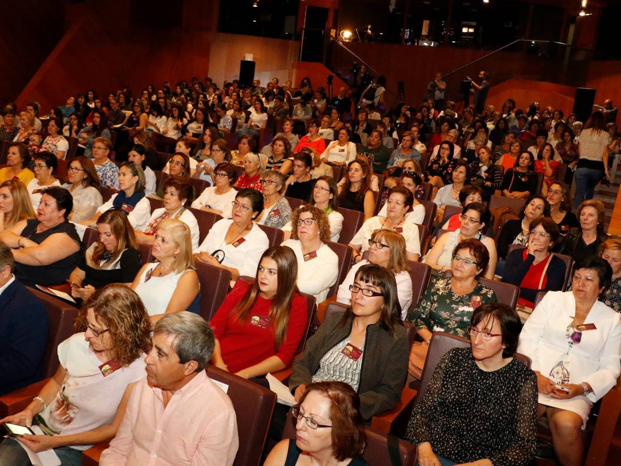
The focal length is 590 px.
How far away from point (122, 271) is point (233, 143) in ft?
21.5

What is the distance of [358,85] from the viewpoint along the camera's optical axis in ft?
46.0

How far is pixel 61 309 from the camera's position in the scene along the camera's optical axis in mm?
2588

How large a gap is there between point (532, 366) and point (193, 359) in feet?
6.13

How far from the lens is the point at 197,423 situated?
1.96 metres

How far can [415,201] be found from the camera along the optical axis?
5.39m

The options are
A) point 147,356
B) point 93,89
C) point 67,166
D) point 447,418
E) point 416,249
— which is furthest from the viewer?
point 93,89

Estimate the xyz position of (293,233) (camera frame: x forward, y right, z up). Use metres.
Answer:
(3.98, -0.11, 0.00)

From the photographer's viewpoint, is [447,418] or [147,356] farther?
[447,418]

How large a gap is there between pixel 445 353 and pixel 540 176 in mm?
5032

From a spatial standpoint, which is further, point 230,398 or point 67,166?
point 67,166

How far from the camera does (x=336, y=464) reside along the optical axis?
188cm

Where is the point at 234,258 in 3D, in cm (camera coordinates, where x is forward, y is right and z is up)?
(408, -53, -18)

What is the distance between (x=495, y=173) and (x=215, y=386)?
5728mm

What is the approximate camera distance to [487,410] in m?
2.34

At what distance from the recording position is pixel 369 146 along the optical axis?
789 centimetres

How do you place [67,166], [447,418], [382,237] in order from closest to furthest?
[447,418], [382,237], [67,166]

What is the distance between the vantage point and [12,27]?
12.2 meters

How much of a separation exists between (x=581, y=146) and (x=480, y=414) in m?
6.20

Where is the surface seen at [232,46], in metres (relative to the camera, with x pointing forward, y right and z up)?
(16.69, -2.21, 5.27)

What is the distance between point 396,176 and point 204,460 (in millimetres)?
5017

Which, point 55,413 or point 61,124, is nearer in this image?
point 55,413

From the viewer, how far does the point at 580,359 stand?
296 cm
